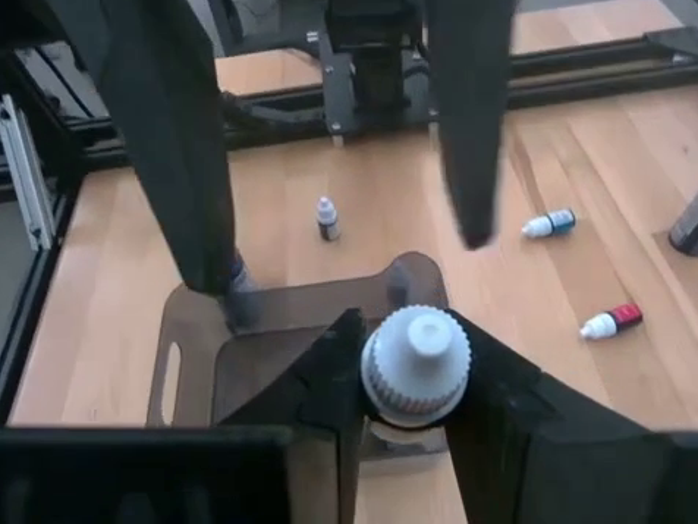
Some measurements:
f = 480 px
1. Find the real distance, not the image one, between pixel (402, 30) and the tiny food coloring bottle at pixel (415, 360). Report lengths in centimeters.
43.6 cm
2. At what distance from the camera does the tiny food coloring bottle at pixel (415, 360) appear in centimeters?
6.7 cm
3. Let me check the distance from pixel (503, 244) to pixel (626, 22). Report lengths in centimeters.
40.2 cm
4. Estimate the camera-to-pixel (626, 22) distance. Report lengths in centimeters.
60.1 cm
